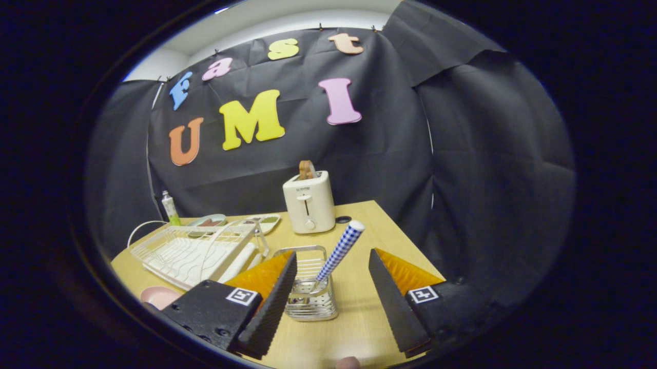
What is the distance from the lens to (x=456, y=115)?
469mm

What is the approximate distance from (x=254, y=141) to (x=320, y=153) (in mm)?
329

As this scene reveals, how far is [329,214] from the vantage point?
0.432 meters

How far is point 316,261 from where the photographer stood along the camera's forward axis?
0.981 feet

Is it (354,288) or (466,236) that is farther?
(466,236)

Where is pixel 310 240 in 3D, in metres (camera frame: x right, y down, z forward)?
(-0.057, 0.151, 0.398)

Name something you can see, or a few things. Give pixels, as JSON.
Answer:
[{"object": "basket", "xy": [310, 292]}, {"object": "dish rack", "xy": [195, 251]}, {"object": "spoon", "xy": [339, 251]}, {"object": "desk", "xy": [359, 328]}]

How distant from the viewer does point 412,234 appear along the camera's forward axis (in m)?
0.836

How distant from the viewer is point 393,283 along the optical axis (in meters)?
0.082

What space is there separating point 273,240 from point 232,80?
0.986 metres

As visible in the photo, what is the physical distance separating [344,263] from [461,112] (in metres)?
0.722

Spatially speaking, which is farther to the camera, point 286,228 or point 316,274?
point 286,228

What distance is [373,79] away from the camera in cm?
66.8

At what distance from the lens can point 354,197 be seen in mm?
787

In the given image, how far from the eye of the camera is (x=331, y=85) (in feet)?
2.207

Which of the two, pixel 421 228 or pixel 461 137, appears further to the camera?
pixel 421 228

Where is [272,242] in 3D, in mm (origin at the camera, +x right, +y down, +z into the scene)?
(-163, 167, 399)

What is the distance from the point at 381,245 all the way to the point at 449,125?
63.6cm
